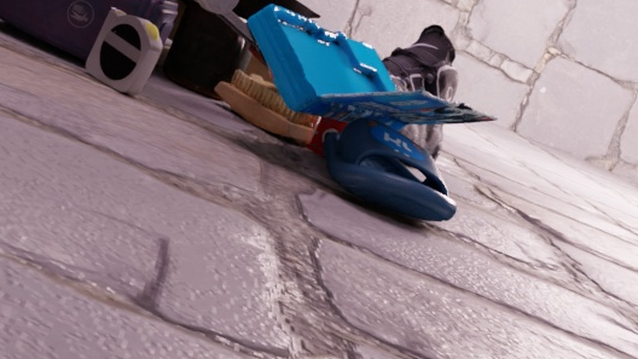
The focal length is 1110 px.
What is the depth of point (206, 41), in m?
1.099
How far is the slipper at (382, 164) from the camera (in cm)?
92.0
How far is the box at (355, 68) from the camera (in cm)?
96.4
